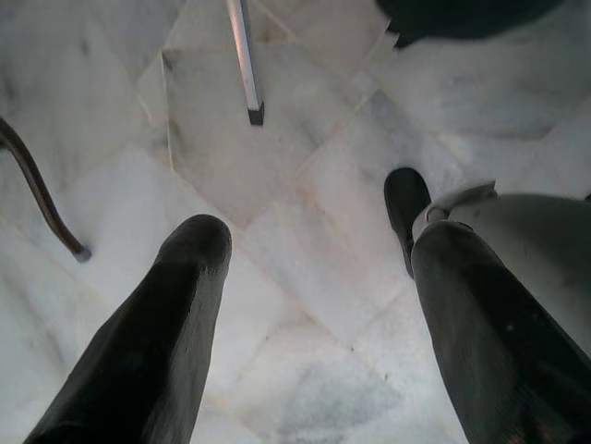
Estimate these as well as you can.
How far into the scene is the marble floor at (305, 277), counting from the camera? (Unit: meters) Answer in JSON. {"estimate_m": 0.635}
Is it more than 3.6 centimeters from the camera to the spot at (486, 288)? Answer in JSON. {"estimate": true}
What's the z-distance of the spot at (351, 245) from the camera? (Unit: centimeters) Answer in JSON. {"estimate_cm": 61.9}
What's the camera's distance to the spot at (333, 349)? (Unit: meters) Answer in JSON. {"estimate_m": 0.639}
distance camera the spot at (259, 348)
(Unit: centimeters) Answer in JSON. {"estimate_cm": 65.7}
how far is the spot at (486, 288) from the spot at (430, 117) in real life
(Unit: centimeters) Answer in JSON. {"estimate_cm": 56.6}
